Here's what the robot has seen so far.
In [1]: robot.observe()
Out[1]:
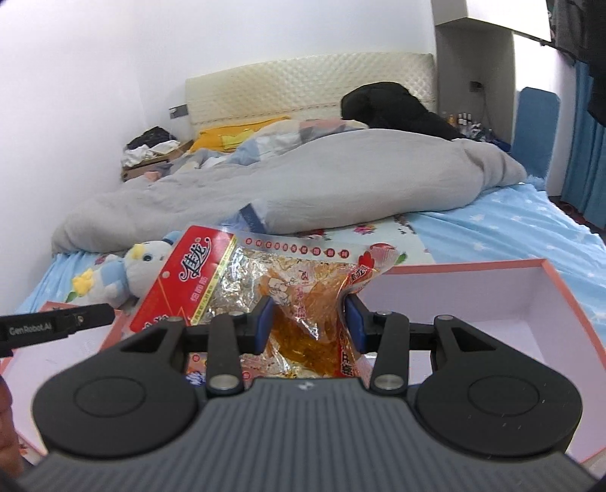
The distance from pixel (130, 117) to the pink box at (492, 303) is 2.371 m.
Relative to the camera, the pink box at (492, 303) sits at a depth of 0.364 m.
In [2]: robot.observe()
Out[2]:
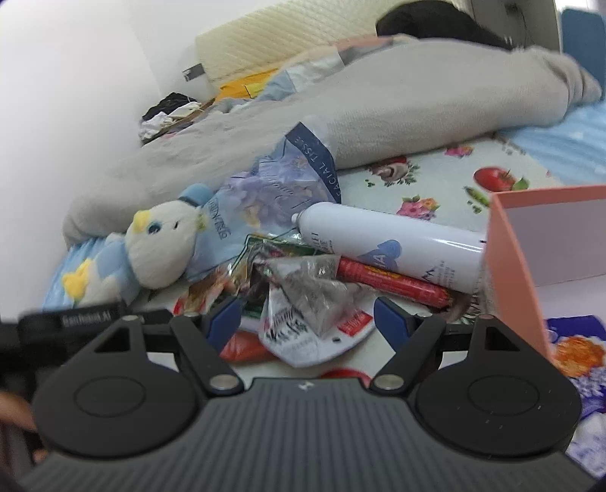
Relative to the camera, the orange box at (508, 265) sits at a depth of 0.141 m.
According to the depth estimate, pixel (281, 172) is 0.357 m from the camera.
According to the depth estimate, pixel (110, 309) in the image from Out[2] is 0.153 m from the camera.
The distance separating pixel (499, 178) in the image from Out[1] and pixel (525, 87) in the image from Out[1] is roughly 1.143 m.
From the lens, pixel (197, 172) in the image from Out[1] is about 0.934 m away.
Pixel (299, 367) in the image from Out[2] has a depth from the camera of 0.217 m.
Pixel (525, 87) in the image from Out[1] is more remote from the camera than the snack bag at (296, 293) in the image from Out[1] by 1.048 m.
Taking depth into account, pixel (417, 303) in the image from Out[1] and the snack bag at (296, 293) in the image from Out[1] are 0.308 m apart.
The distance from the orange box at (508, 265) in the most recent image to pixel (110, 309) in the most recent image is 0.261 m.
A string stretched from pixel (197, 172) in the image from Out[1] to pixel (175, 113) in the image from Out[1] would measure 1.380 m.
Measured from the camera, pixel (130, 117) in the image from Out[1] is 1.730 m away.
